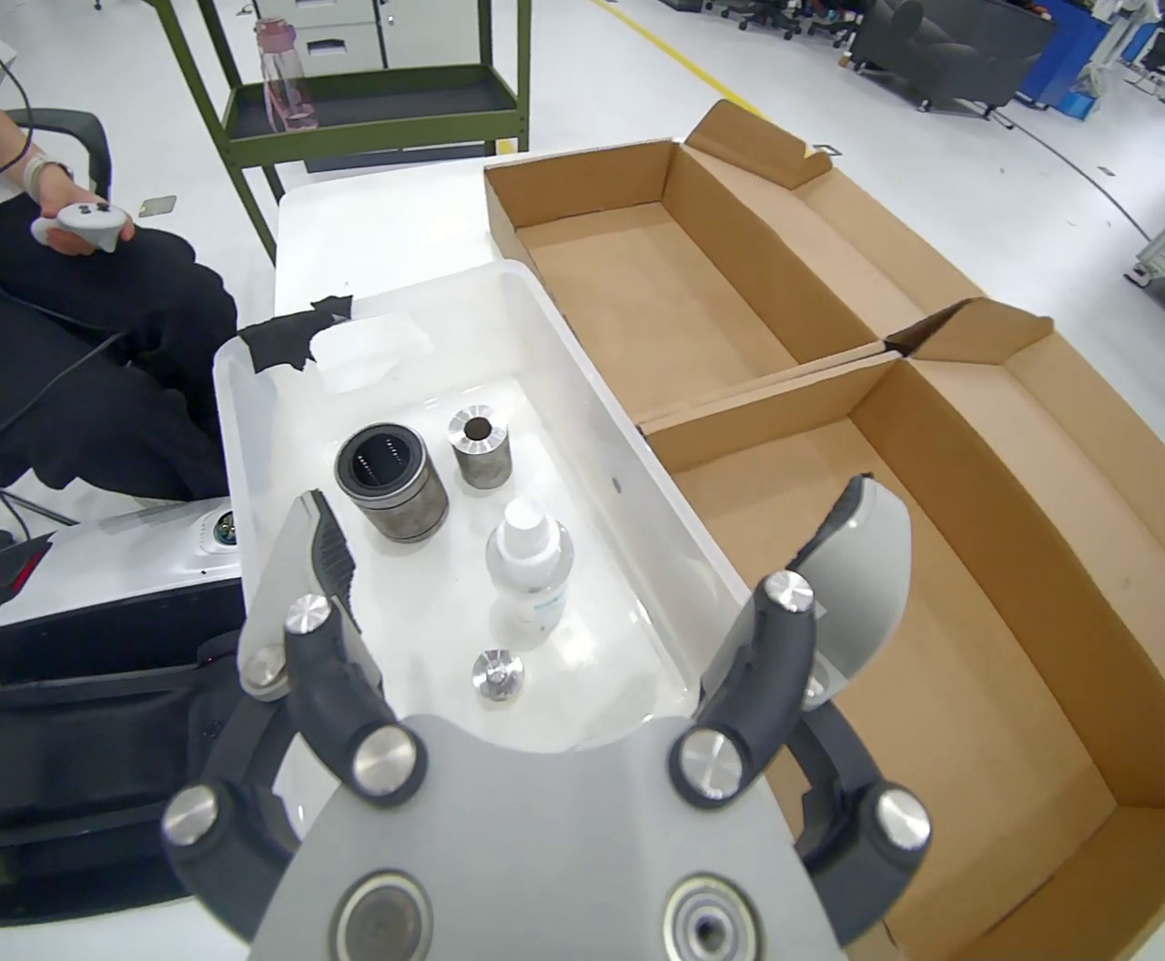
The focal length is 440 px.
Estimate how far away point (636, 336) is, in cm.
38.7
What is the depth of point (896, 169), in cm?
178.0
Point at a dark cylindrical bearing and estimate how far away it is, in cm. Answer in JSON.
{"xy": [392, 492], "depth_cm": 23.3}
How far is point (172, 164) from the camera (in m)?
1.538
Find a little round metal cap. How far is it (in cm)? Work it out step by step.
Location: (498, 674)
Opposite edges: (472, 675), (523, 675)
Span in pixels = 523 - 472 = 51 px
Real span ≈ 2.5 cm
Distance = focal length * real span / span in pixels = 440 * 2.5 / 51 = 21.6 cm
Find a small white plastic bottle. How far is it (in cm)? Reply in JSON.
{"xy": [531, 564], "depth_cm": 17.1}
